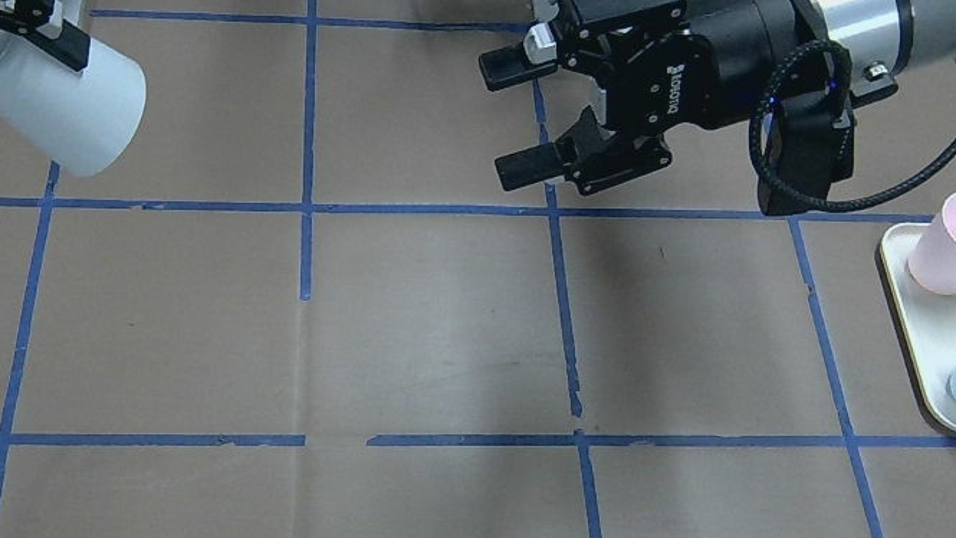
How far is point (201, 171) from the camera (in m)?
0.986
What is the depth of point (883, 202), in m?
1.000
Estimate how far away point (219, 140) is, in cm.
100.0
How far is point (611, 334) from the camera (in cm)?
91.5
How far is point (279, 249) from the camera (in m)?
0.943
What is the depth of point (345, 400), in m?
0.871
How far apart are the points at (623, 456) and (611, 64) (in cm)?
43.7
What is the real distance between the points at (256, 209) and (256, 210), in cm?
0.1
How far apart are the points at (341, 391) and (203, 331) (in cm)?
13.7
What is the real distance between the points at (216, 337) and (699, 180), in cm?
50.3
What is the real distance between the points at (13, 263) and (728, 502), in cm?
66.7
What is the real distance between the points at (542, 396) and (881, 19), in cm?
44.4
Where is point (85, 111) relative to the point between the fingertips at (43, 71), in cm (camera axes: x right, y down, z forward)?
2.7, 2.5, -1.0
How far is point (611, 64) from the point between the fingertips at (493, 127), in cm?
7.7
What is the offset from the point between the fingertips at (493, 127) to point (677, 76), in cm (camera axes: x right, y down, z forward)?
9.9, -2.5, -1.6
